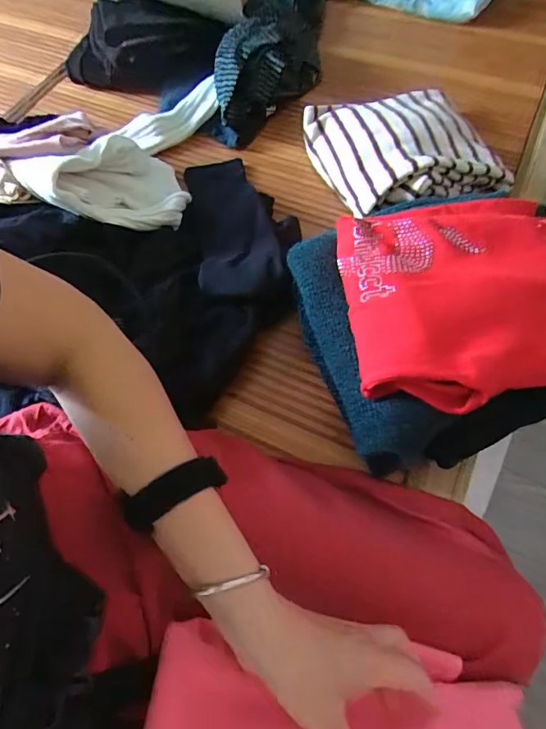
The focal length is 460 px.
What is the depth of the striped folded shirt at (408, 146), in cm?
66.4
